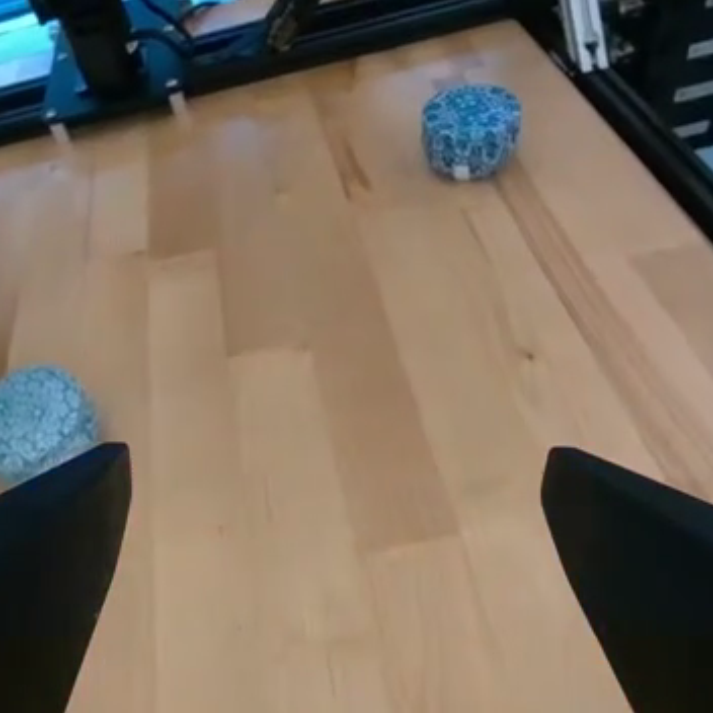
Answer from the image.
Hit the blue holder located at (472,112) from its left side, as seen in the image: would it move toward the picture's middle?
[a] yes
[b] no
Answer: [b] no
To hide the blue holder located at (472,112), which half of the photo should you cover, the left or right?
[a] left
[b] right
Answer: [b] right
